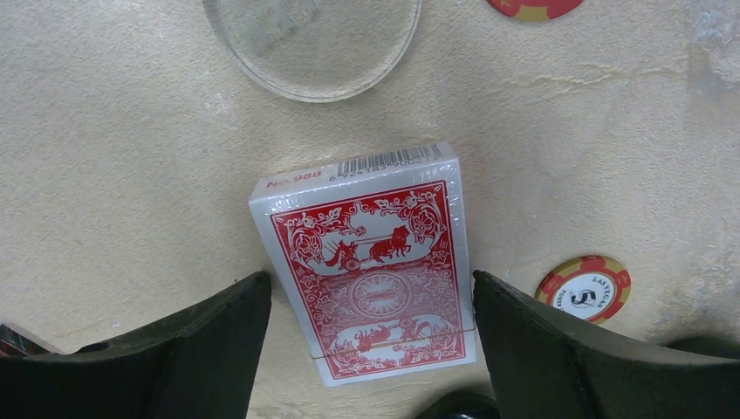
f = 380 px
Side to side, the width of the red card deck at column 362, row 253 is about 6.4 centimetres.
